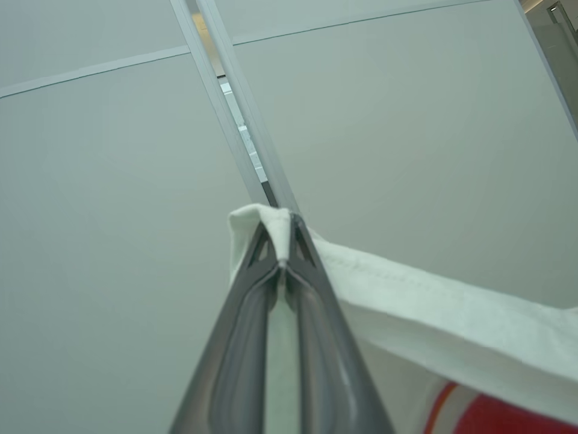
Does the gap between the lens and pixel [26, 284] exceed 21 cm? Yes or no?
Yes.
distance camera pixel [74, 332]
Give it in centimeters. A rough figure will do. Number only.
46
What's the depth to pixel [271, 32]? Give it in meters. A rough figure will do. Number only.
0.63
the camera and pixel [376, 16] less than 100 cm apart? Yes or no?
Yes.
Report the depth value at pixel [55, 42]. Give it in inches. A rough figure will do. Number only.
20
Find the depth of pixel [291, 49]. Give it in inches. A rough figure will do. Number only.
25
